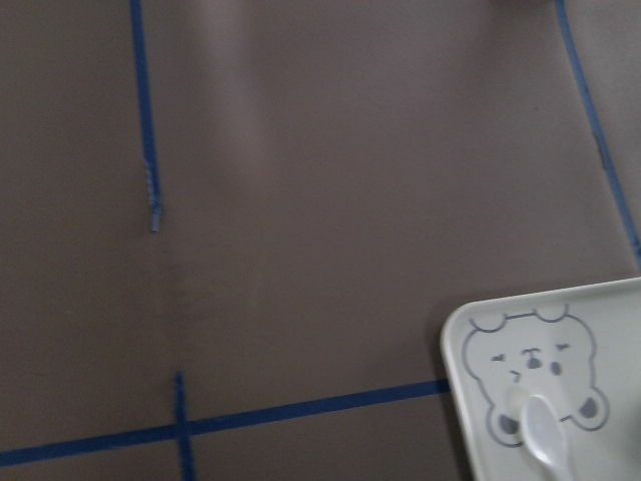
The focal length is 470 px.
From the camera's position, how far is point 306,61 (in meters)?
0.415

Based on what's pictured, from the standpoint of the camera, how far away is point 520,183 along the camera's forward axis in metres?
0.408

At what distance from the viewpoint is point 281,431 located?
34.2 cm

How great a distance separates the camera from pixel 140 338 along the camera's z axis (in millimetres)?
347

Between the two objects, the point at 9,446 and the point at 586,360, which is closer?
the point at 9,446

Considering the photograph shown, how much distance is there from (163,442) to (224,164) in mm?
216

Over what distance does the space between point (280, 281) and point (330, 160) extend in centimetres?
11.1

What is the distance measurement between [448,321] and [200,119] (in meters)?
0.260

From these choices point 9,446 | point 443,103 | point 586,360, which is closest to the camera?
point 9,446

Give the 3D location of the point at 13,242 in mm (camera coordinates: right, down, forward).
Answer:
(-234, -1, 354)

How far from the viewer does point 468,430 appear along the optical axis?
345 millimetres

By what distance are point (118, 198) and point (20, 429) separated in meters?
0.179

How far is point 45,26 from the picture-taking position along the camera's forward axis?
0.397 meters

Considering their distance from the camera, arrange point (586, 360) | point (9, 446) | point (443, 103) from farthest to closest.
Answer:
point (443, 103) > point (586, 360) > point (9, 446)

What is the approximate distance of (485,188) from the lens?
1.324ft

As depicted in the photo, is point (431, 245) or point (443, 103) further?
point (443, 103)

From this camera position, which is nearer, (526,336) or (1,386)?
(1,386)

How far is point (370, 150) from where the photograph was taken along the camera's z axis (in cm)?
40.1

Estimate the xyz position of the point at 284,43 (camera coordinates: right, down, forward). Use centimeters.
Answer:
(-3.2, -17.9, 41.7)

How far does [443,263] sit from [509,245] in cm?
6.1

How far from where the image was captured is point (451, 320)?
1.185 ft

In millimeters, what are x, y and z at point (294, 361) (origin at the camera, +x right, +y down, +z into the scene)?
(-20, 90, 354)

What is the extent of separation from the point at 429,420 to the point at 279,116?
0.897 ft
